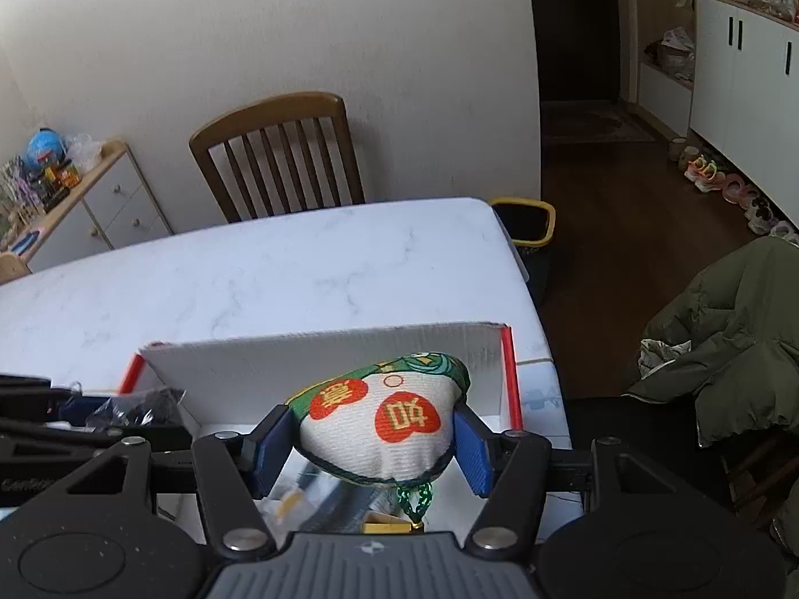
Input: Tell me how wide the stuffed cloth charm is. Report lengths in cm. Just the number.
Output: 4.7
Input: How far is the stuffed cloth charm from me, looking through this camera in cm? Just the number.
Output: 12.4
